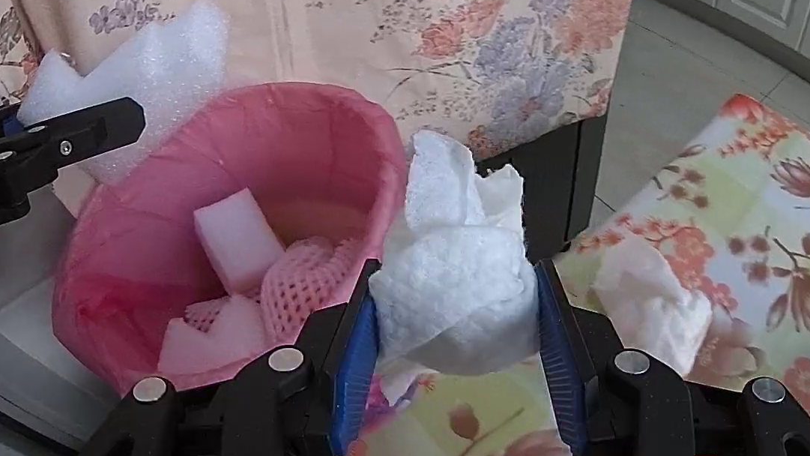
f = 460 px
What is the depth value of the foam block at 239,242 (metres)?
0.316 m
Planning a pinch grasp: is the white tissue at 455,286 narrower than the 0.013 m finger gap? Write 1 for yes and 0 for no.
0
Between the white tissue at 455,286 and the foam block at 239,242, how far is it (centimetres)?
27.7 cm
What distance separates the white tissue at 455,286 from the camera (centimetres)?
9.5 cm
